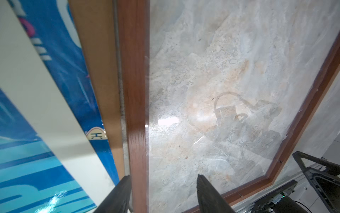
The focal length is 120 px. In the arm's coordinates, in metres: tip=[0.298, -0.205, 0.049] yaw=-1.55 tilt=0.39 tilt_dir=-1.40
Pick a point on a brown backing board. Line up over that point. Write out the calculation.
Brown backing board: pixel (95, 46)
Going straight down, the gripper lands at: (148, 148)
Gap right in the picture ≈ -0.032 m
Gap up in the picture ≈ 0.091 m
Picture right, in the arm's axes = (cos(yaw), sin(yaw)) = (cos(-1.55), sin(-1.55)) = (0.021, -1.000)
Picture up, in the arm's axes = (-sin(yaw), cos(yaw)) = (1.000, 0.021)
Move = gap right · picture right + gap up · picture up = -0.032 · (0.021, -1.000) + 0.091 · (1.000, 0.021) = (0.090, 0.034) m
Target = tip + move = (0.298, -0.205) + (0.090, 0.034) = (0.388, -0.171) m
Length of the move = √(0.090² + 0.034²) = 0.096 m
Lined up already (within 0.02 m)? 0.096 ≥ 0.02, so no
